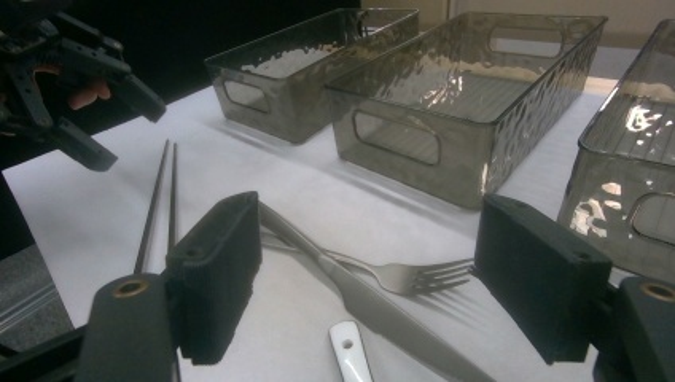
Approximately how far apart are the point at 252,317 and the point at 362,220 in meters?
0.109

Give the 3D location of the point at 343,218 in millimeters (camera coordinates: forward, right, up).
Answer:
(282, 6, -22)

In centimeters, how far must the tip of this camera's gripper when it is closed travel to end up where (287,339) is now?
13.0

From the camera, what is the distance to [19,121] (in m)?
0.230

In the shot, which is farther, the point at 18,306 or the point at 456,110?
the point at 18,306

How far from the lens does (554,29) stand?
14.82 inches

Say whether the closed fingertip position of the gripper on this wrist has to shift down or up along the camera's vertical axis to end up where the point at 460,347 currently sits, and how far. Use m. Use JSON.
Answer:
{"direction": "down", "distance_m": 0.077}

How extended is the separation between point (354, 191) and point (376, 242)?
6.4 centimetres

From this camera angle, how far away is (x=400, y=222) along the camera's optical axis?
0.269 m

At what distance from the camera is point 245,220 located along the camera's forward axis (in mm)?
87

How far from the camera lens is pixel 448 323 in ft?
0.658

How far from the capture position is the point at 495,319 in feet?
0.649

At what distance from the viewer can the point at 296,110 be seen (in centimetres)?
36.0

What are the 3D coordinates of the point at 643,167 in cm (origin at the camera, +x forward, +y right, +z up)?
(16.8, 15.1, 1.2)

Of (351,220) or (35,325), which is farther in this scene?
(35,325)

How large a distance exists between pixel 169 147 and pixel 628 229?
0.441 m

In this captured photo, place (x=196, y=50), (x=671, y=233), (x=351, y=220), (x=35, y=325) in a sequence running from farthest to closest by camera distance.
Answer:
(x=35, y=325)
(x=196, y=50)
(x=351, y=220)
(x=671, y=233)

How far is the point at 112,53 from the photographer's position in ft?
0.979

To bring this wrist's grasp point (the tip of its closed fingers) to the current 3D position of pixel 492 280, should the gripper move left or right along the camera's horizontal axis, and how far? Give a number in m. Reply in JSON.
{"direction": "right", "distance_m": 0.032}

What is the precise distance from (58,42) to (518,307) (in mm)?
348

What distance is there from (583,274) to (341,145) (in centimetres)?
28.1

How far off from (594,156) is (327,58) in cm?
26.6

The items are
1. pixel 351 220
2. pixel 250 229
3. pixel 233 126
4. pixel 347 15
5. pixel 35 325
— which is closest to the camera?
pixel 250 229

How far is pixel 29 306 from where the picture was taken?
115.2cm

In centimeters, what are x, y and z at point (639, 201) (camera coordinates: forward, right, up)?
(17.3, 15.3, -0.5)

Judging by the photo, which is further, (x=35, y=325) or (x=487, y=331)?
(x=35, y=325)

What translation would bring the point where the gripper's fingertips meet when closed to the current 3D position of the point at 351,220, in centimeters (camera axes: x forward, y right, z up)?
(16.6, 0.3, -1.4)
